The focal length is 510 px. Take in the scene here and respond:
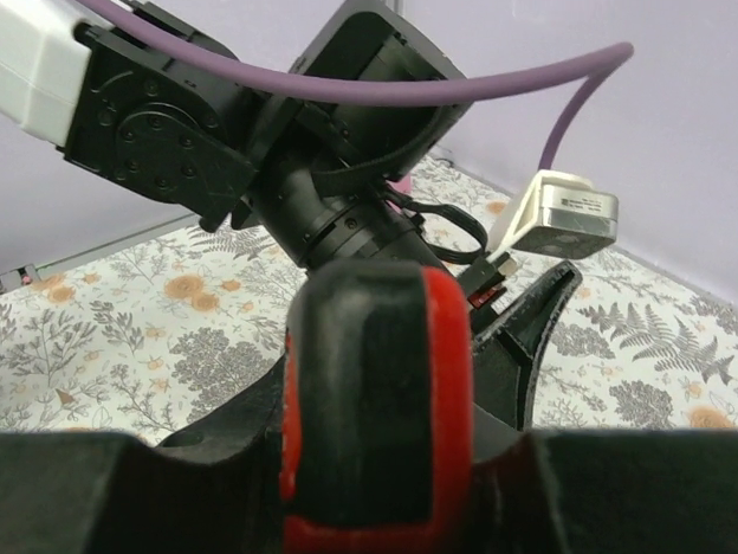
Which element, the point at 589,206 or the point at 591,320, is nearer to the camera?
the point at 589,206

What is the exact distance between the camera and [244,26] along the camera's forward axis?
0.712 meters

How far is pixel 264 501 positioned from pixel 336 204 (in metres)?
0.176

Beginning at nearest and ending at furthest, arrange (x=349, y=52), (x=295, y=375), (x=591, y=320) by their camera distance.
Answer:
(x=295, y=375)
(x=349, y=52)
(x=591, y=320)

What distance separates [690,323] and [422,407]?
626 millimetres

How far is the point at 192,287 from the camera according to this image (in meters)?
0.599

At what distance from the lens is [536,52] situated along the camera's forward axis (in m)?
0.694

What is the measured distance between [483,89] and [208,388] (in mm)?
411

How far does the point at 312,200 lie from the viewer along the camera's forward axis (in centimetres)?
23.4

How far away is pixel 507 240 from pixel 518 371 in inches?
2.59

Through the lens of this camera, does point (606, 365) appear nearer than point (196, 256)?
Yes

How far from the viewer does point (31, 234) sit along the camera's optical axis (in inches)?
26.42

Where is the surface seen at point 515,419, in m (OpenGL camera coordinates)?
(0.059, -0.057, -0.207)

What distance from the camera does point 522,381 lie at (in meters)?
0.207

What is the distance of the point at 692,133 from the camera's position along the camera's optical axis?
58.8 centimetres

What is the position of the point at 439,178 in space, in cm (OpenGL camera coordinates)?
(11.2, 15.8, -82.5)

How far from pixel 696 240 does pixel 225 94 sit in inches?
24.53

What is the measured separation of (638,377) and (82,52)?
53.1cm

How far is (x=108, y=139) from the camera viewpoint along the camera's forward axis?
20.8 cm

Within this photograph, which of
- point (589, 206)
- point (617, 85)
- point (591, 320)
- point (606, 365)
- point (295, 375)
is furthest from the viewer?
point (617, 85)

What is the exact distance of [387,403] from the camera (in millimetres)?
60

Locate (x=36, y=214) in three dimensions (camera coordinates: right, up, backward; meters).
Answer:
(-0.444, 0.083, -0.663)
